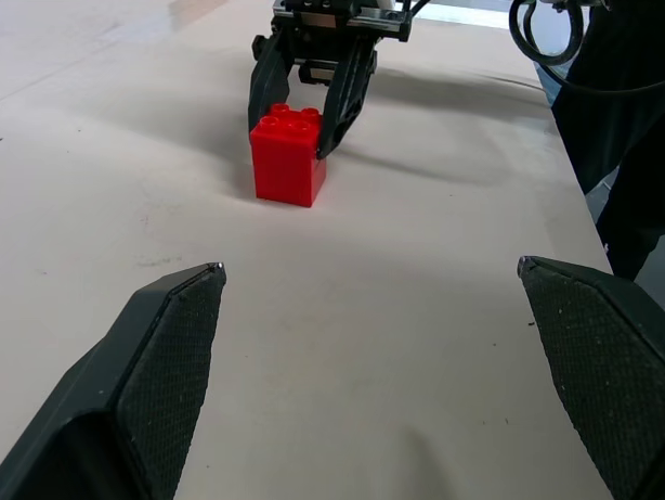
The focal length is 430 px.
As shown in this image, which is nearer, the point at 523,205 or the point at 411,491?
the point at 411,491

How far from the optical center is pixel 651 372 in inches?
2.40

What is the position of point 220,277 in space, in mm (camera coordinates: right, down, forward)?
(-26, 6, 101)

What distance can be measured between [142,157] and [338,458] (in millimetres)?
208

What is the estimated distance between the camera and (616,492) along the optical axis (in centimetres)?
6.7

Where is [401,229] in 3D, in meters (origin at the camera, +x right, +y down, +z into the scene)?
(0.035, -0.010, 0.215)

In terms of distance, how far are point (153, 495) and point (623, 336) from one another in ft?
0.253

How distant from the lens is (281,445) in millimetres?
132

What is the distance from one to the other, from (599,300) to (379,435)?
0.087 meters

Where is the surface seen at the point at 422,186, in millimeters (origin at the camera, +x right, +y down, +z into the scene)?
(52, -37, 245)

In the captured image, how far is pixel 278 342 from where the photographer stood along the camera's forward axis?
0.161m

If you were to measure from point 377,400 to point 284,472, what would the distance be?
0.125ft

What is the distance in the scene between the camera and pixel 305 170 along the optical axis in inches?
8.26

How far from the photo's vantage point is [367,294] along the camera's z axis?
0.181 meters

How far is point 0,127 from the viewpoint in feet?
0.906

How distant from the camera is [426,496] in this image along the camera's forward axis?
0.405ft

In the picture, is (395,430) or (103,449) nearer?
(103,449)

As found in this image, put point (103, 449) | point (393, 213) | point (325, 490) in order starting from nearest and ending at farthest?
point (103, 449)
point (325, 490)
point (393, 213)

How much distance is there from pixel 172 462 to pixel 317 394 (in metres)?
0.080

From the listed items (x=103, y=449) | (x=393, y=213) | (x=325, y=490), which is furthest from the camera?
(x=393, y=213)

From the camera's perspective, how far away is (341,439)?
0.135m

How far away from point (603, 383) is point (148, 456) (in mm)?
74
